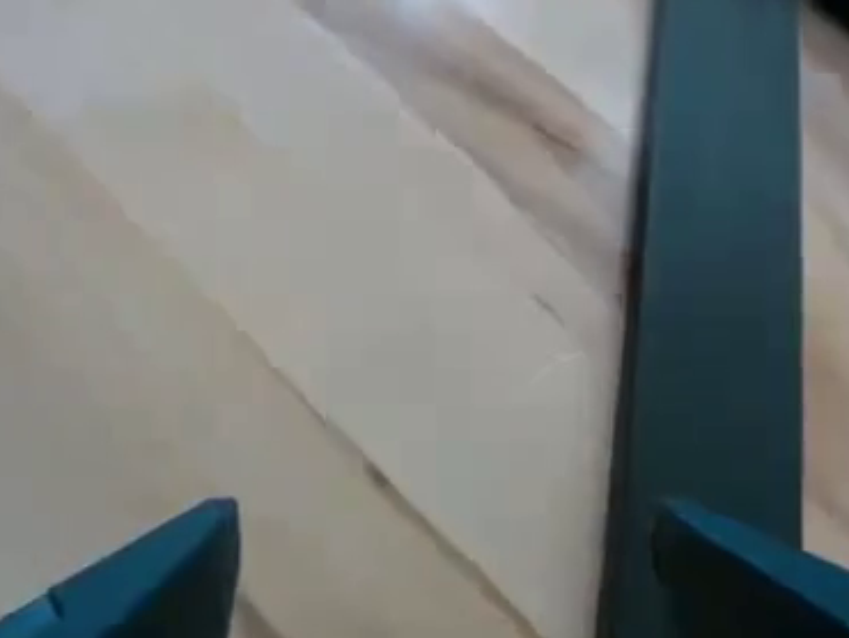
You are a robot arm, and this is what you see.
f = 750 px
the wide flat black strip at <719, 274> left-right relation to gripper: Right.
